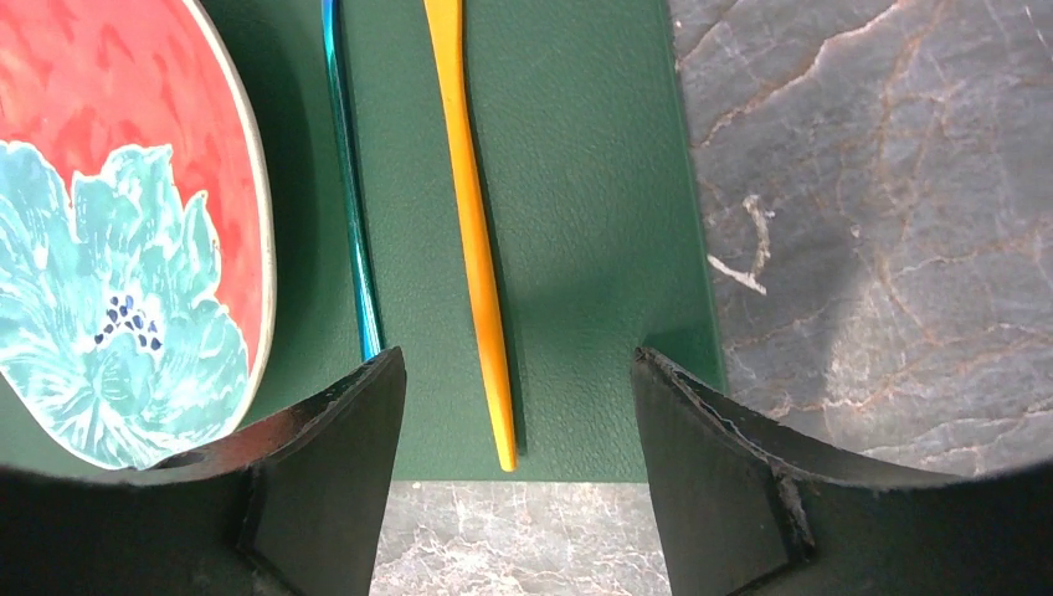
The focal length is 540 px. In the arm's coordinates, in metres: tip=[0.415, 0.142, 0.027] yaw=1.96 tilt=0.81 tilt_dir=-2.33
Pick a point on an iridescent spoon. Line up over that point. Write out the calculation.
Iridescent spoon: pixel (370, 335)
Where the gripper would land: (541, 345)
Offset right in the image ≈ -0.064 m
Offset up in the image ≈ -0.002 m
Image right, in the arm's axes = (cos(yaw), sin(yaw)) = (cos(1.96), sin(1.96)) = (-0.379, 0.925)
Image up, in the arm's axes = (-sin(yaw), cos(yaw)) = (-0.925, -0.379)
Move = offset right × image right + offset up × image up = -0.064 × (-0.379, 0.925) + (-0.002) × (-0.925, -0.379) = (0.026, -0.058) m
Target = tip + move = (0.415, 0.142) + (0.026, -0.058) = (0.441, 0.084) m
Length of the move = √(0.026² + (-0.058)²) = 0.064 m
Lined up before moving (within 0.02 m)? 0.064 ≥ 0.02, so no
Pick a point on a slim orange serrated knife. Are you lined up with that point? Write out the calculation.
Slim orange serrated knife: pixel (498, 406)
Where the gripper would land: (541, 345)
Offset right in the image ≈ -0.012 m
Offset up in the image ≈ -0.020 m
Image right, in the arm's axes = (cos(yaw), sin(yaw)) = (cos(1.96), sin(1.96)) = (-0.379, 0.925)
Image up, in the arm's axes = (-sin(yaw), cos(yaw)) = (-0.925, -0.379)
Move = offset right × image right + offset up × image up = -0.012 × (-0.379, 0.925) + (-0.020) × (-0.925, -0.379) = (0.023, -0.004) m
Target = tip + move = (0.415, 0.142) + (0.023, -0.004) = (0.438, 0.138) m
Length of the move = √(0.023² + (-0.004)²) = 0.023 m
Lined up (within 0.02 m)? 0.023 ≥ 0.02, so no
